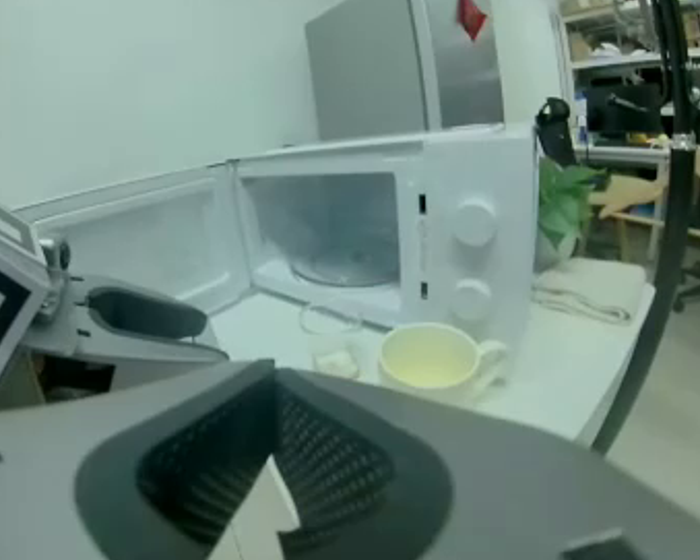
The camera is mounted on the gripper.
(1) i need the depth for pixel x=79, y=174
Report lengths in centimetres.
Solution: Looks like 73.7 centimetres.
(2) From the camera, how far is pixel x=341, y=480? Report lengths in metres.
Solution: Its depth is about 0.087 metres.
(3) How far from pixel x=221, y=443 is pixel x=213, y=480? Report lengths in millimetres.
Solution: Around 13 millimetres, point to point.
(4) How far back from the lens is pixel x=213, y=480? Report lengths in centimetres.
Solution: Roughly 8.5 centimetres from the viewpoint.
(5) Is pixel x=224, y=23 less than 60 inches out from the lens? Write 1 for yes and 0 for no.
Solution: 1
